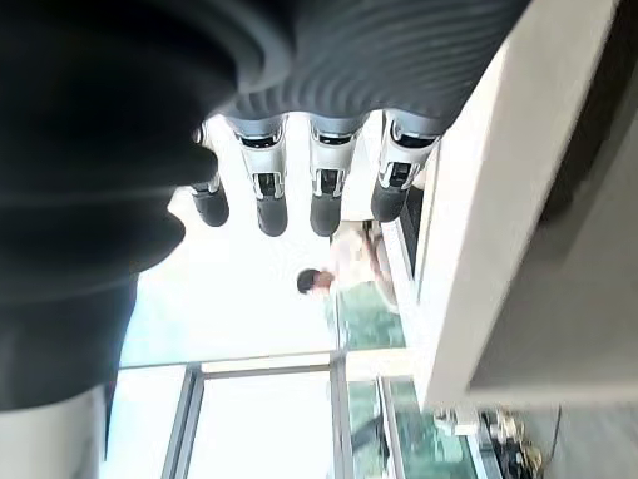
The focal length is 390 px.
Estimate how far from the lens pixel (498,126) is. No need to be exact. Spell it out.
Twenty-one centimetres.
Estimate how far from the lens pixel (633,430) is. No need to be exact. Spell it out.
One hundred ten centimetres.
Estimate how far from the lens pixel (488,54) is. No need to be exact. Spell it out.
Ten centimetres.
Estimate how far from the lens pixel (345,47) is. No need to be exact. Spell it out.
Ten centimetres.
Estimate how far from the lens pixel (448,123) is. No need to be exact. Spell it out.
Twelve centimetres.
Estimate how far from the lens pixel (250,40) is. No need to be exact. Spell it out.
Seven centimetres.
